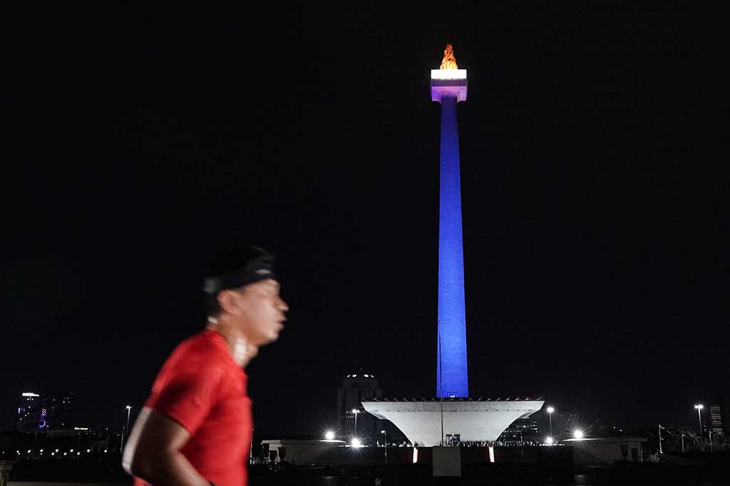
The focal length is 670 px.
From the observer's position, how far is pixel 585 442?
134 ft

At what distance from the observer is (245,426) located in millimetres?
2680

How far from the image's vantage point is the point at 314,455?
39.4 metres

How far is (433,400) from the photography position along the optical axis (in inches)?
2015

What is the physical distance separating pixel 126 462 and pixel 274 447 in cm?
3986

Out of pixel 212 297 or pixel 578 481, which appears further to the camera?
pixel 578 481

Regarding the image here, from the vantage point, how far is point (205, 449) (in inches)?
97.0

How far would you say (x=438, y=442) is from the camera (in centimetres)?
5297

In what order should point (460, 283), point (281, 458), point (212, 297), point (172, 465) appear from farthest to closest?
point (460, 283) > point (281, 458) > point (212, 297) > point (172, 465)

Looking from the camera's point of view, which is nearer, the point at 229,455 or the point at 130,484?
the point at 229,455

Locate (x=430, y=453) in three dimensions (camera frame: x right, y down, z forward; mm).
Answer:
(3392, 10837, 34469)

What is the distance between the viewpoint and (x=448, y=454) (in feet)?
61.2

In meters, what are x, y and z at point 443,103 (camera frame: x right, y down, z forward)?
(7.86, -14.03, 67.44)

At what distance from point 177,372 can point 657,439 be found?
68225 mm

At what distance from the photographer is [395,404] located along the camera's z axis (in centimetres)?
5119

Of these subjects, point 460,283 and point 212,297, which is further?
point 460,283

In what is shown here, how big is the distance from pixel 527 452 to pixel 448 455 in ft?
65.6

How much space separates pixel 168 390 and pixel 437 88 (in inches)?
2680

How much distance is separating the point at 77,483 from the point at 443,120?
169ft

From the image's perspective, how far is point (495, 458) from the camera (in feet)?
121

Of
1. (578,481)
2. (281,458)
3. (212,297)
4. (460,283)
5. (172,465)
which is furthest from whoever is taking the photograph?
(460,283)

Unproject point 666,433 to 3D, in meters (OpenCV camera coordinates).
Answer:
(34.95, 22.13, 77.75)

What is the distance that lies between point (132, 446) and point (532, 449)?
124 ft
